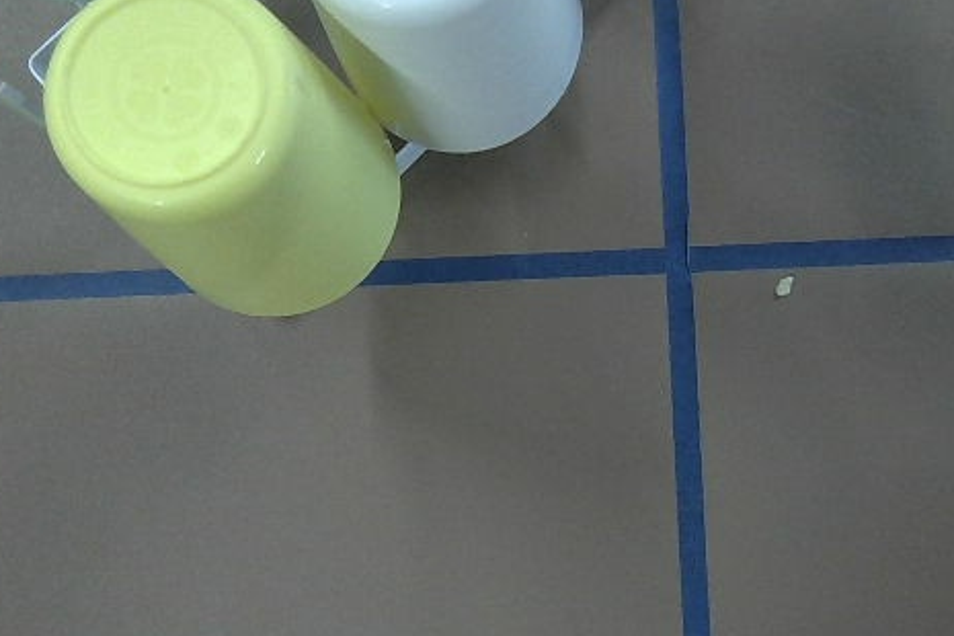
Q: In the real world, how wide is the yellow cup seen at <193, 115>? Give it in inches.
A: 2 in.
Q: Longest side of the yellow cup seen at <193, 115> — how long? Give it in inches.
A: 4 in.
Q: What is the distance between the camera and the yellow cup seen at <193, 115>? Give it in inches.
A: 8 in.
